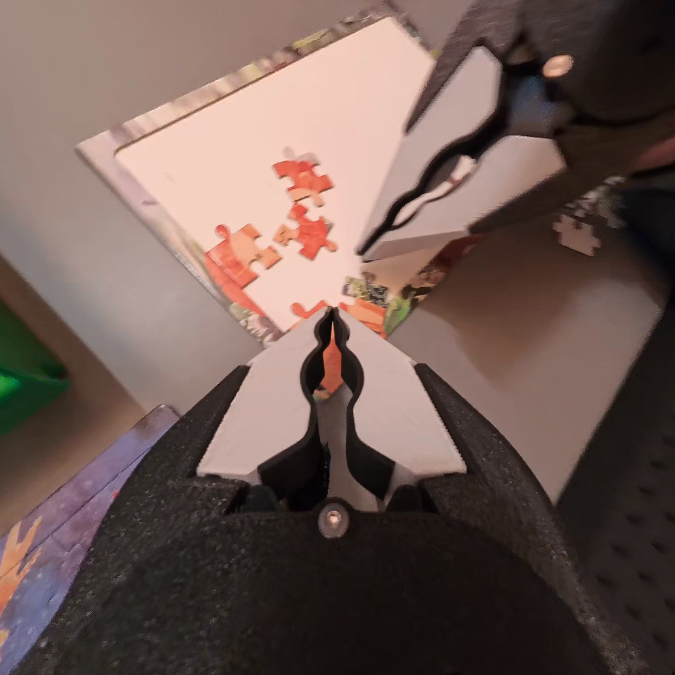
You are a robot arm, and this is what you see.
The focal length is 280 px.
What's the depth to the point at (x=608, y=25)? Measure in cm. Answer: 9.5 cm from the camera.
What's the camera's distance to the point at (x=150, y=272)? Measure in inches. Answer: Roughly 6.6 in.
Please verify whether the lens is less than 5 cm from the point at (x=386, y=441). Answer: No.
